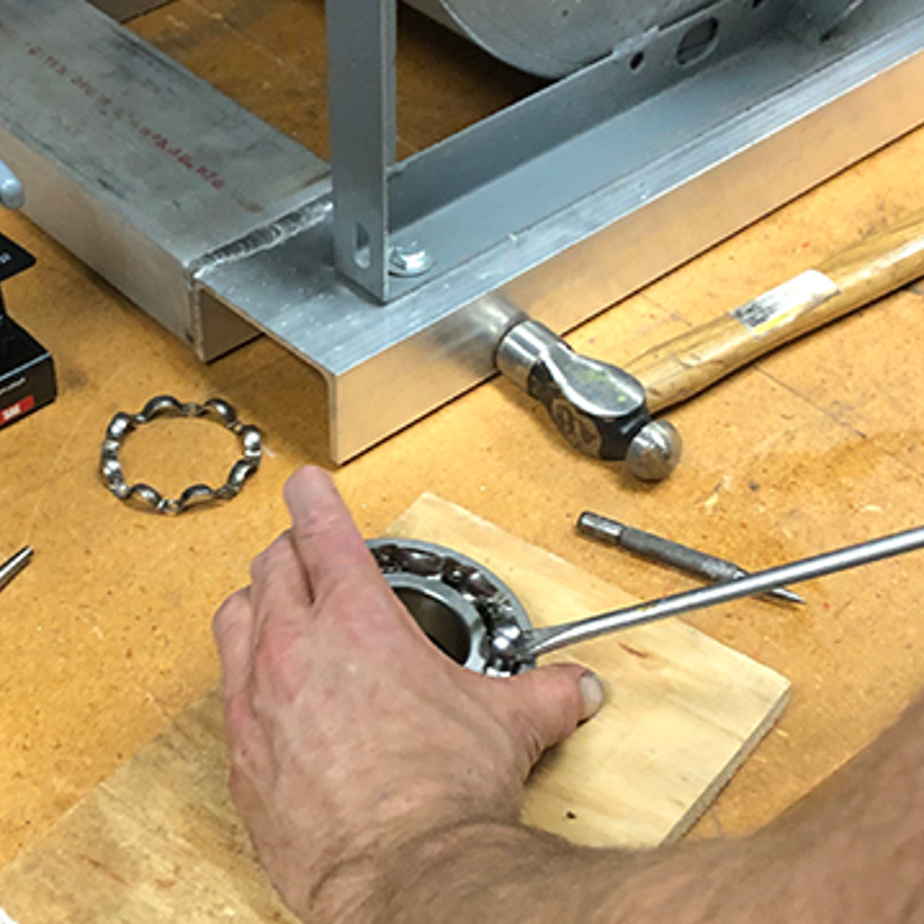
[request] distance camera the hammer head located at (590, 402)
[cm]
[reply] 98.9
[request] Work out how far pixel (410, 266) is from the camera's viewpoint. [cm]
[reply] 103.3
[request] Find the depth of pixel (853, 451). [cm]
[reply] 100.7
